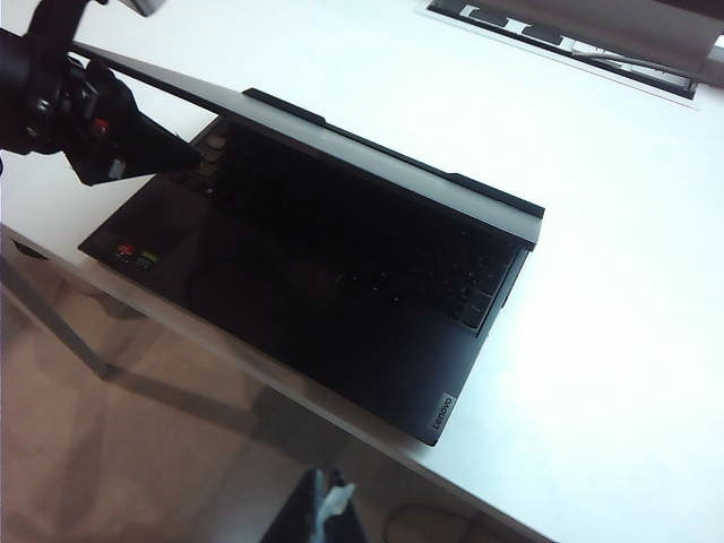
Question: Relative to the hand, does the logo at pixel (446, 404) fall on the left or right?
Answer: Right.

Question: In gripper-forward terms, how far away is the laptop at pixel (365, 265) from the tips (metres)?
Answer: 0.335 m.

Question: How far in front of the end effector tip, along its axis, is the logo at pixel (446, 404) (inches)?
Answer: 8.7 in.

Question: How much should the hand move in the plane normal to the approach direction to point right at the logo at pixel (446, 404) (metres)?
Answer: Right by 0.064 m / down by 0.212 m.

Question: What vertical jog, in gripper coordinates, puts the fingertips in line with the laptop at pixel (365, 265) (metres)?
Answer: Down by 0.157 m.

